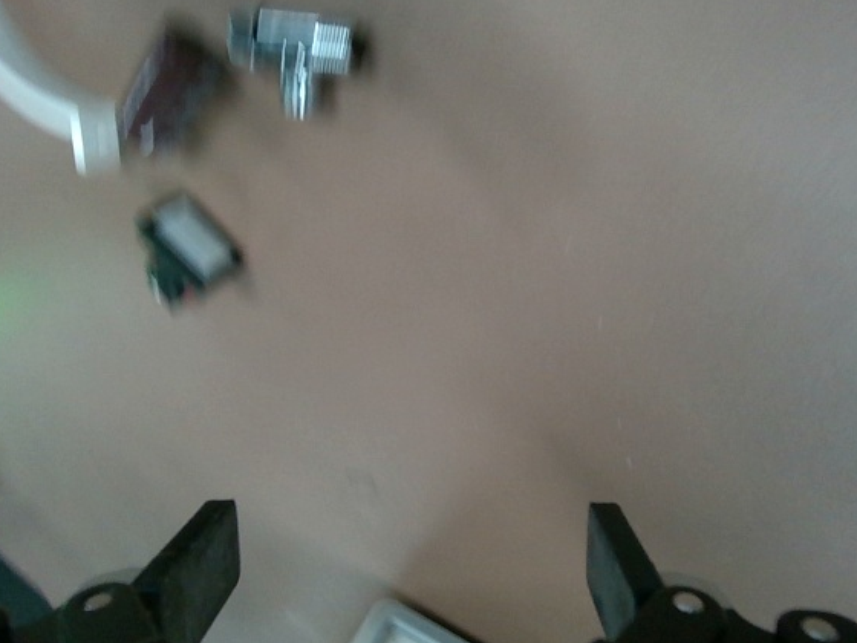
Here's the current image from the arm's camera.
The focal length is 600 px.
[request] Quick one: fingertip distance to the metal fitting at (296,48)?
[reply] 7.9 in
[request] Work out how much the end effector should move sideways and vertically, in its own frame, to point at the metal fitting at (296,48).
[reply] left by 2.2 in, up by 6.5 in
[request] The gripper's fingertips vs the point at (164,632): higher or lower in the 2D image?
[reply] higher
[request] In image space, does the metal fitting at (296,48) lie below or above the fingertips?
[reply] above
